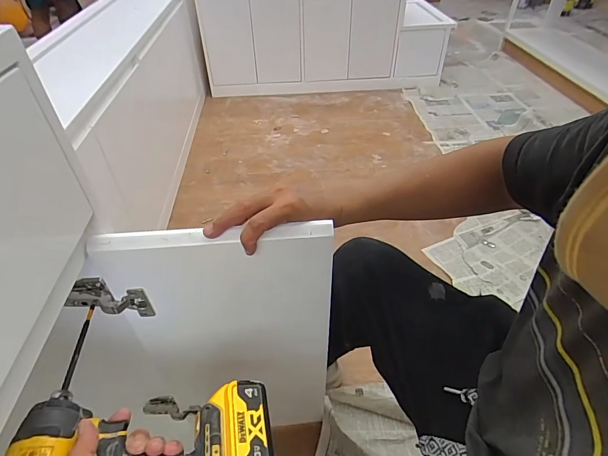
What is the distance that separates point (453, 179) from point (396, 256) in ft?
0.544

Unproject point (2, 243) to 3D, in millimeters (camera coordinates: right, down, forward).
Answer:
(-369, 19, 452)

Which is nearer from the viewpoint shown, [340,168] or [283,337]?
[283,337]

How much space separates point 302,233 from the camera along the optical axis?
45.1 cm

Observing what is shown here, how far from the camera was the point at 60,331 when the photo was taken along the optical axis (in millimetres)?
601

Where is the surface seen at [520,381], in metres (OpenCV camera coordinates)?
(0.214, 0.152, 0.366)

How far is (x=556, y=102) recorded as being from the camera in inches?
77.42

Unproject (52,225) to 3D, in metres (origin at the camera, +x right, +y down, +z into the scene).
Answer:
(-0.300, -0.003, 0.441)

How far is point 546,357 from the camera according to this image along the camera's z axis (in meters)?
0.327

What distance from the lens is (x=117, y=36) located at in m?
1.456

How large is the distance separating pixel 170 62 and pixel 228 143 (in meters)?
0.572

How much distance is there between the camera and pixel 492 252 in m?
1.243

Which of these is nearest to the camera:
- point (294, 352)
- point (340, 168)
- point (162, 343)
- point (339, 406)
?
point (162, 343)

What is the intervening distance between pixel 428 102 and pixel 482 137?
0.386 metres

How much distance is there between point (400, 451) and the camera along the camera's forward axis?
2.662 feet

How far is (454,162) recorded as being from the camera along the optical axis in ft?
1.517

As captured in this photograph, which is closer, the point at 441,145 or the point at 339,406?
the point at 339,406

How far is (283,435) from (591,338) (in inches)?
29.02

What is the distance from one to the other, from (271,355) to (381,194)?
13.82 inches

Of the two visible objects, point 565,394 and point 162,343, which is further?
point 162,343

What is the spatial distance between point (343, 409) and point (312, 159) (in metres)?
1.082

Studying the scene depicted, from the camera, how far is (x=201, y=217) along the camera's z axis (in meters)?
1.391

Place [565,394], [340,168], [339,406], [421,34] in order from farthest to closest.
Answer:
[421,34] → [340,168] → [339,406] → [565,394]
